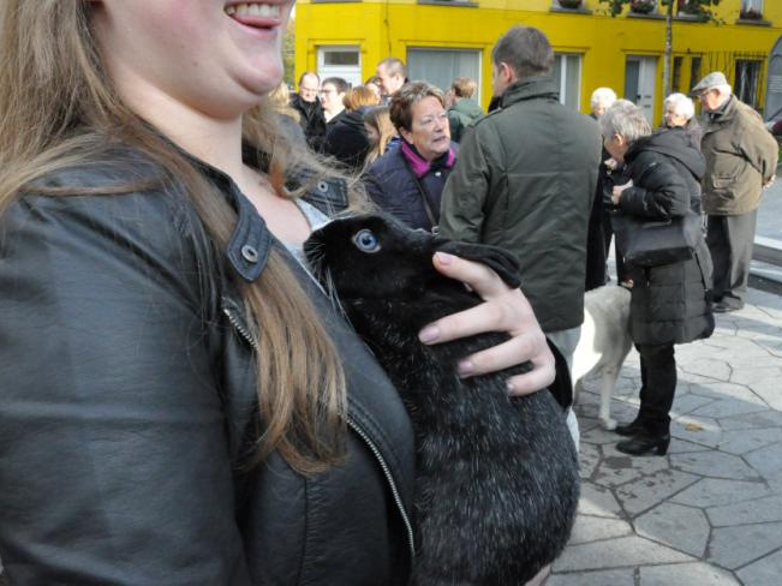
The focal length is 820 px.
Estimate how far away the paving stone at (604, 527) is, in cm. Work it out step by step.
Edge pixels: (570, 539), (631, 531)
Real size ≈ 29.6 cm
Size in the image = √((631 - 570)² + (539 - 531)²) = 62 px
Distance = focal length × real size / size in the image = 820 × 29.6 / 62 = 391.5 cm
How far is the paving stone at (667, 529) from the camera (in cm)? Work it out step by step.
Edge pixels: (634, 518), (706, 549)
Real size ≈ 37.9 cm
Size in the image = √((706 - 634)² + (549 - 518)²) = 78 px
Distance = focal length × real size / size in the image = 820 × 37.9 / 78 = 398.4 cm
